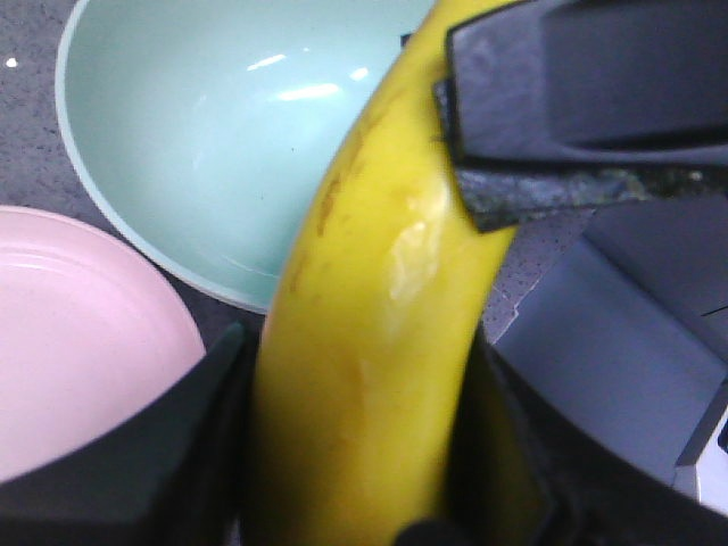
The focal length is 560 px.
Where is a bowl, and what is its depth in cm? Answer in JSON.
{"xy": [206, 113], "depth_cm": 29.8}
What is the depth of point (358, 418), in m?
0.09
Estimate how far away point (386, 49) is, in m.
0.31
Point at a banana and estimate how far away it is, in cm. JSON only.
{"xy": [390, 272], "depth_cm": 9.1}
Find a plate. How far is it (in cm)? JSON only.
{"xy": [99, 336], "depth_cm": 26.0}
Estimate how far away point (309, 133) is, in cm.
31.6
